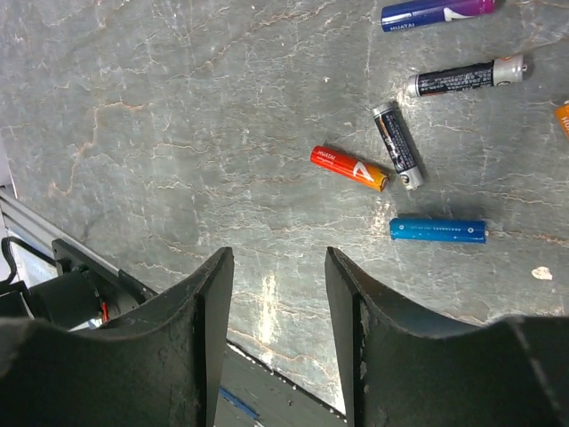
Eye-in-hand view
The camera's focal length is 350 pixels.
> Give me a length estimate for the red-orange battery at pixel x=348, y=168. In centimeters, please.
Around 4.3 centimeters
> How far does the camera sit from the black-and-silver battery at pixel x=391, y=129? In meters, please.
Around 0.161 meters
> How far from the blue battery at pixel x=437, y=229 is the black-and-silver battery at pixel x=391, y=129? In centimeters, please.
Around 5.2 centimeters
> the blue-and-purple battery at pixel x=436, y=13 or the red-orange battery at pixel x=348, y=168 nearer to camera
The blue-and-purple battery
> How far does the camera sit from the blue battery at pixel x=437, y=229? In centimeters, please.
Around 16.2 centimeters
